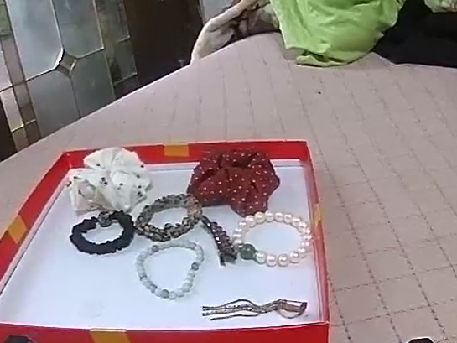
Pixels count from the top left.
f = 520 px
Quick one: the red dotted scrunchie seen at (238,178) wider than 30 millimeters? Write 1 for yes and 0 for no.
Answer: 1
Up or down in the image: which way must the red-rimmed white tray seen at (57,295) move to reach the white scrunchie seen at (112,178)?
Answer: Up
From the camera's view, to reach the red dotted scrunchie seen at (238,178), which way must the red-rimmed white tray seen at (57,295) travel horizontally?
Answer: Right
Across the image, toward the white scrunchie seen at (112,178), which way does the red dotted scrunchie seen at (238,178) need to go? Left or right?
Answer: Left
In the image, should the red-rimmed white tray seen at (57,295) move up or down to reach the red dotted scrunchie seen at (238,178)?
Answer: Up
